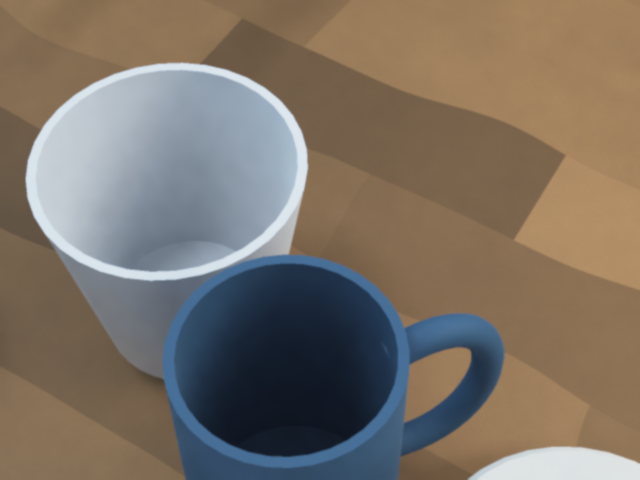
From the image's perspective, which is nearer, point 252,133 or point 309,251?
point 252,133

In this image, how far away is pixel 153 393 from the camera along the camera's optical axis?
43.6 cm

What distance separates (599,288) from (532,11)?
147mm

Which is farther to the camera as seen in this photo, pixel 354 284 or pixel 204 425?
pixel 204 425

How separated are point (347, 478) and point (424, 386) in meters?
0.12

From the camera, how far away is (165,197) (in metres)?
0.45

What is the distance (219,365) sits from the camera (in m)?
0.37

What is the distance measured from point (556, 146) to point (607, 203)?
3.4cm

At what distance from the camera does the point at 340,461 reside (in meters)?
0.31

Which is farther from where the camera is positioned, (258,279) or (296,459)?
(258,279)

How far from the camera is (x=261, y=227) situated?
1.460ft

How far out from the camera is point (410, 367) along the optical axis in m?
0.44

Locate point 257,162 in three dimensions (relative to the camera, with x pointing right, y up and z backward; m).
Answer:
(-0.022, 0.027, -0.428)

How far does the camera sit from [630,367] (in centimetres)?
44.1

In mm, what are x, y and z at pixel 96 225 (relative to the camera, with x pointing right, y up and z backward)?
(-78, 5, -436)

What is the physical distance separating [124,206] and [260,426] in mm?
94

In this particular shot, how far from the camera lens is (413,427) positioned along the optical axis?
1.299 feet
